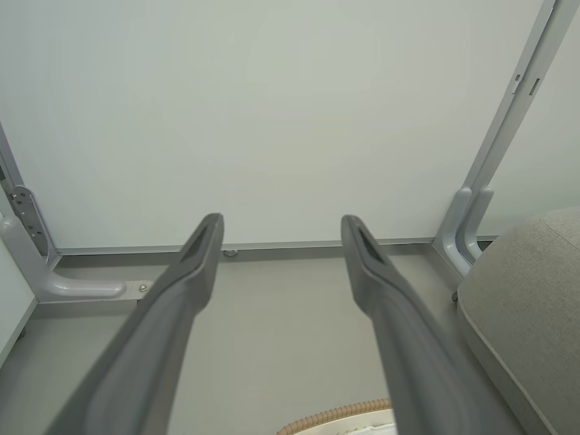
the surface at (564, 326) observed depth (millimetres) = 405
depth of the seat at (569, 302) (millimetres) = 404
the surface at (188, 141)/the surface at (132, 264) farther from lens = surface at (132, 264)
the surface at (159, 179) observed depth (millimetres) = 574
